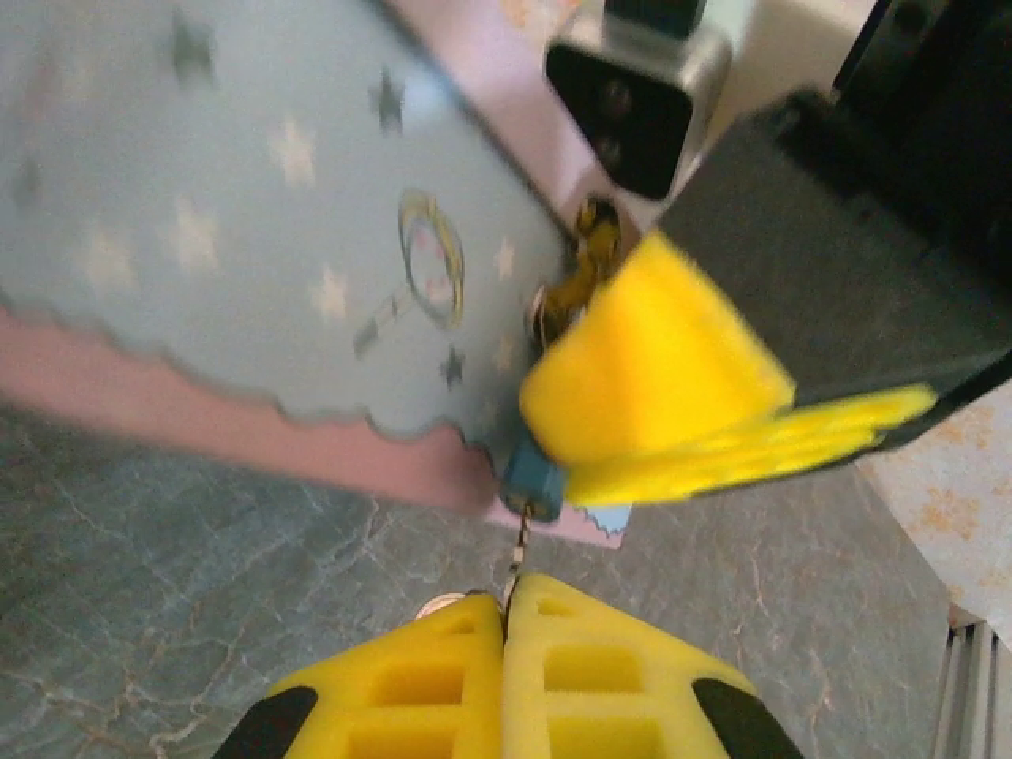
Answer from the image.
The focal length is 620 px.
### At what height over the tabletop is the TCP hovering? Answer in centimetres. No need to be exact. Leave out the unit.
13

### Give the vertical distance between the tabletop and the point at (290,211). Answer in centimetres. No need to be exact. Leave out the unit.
16

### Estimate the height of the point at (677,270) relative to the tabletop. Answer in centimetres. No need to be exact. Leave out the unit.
17

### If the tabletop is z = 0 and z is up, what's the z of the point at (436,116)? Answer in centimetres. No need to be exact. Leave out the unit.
17

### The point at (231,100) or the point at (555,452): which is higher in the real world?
point at (231,100)

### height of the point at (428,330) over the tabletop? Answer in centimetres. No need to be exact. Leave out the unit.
14

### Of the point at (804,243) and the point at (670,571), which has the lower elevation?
point at (670,571)

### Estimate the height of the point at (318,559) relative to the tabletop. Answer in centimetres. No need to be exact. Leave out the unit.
0

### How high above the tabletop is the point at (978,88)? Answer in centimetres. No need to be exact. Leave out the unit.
21

